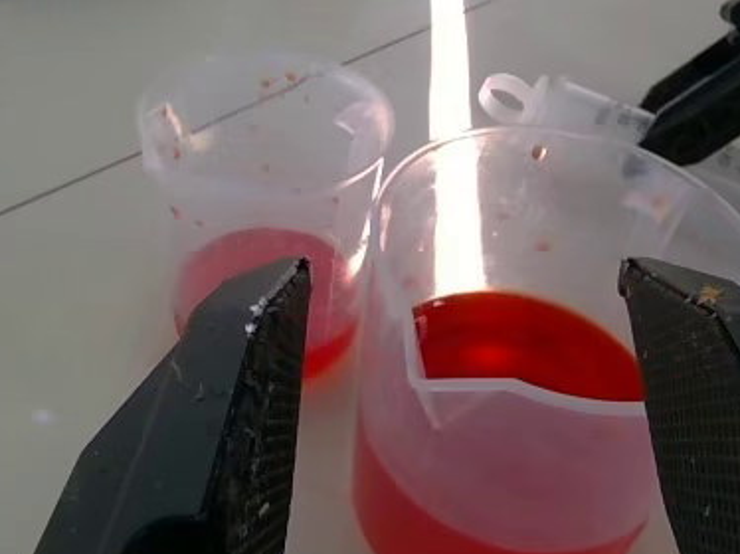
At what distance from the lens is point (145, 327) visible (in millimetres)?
287

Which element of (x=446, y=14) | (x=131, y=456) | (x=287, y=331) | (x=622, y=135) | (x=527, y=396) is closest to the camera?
(x=131, y=456)

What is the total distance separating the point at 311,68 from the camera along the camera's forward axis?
0.865 ft

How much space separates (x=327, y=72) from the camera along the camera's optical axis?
264 millimetres

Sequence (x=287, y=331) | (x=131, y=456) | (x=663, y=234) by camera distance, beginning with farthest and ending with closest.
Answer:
(x=663, y=234) > (x=287, y=331) > (x=131, y=456)

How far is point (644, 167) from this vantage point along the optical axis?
0.21 meters

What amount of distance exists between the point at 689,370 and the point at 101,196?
0.30 metres

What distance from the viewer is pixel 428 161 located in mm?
207

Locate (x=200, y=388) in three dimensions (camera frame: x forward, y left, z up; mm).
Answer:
(70, 15, -10)

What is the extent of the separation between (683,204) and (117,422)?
0.572ft

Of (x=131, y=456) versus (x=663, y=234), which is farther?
(x=663, y=234)

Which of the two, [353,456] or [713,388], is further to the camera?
[353,456]

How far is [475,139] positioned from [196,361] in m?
0.15

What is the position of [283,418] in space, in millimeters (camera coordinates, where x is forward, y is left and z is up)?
(84, 9, -15)

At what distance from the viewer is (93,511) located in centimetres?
6.2

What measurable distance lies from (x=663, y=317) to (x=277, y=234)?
156 millimetres

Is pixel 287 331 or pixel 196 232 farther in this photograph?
pixel 196 232

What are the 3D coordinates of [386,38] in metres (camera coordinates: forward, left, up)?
(0.460, -0.010, 0.143)

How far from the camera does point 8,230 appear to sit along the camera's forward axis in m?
0.32

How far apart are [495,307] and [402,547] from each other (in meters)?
0.07

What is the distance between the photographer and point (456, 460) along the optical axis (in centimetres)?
17.5

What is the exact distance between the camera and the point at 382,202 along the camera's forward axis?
0.20m

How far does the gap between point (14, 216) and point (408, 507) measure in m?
0.21
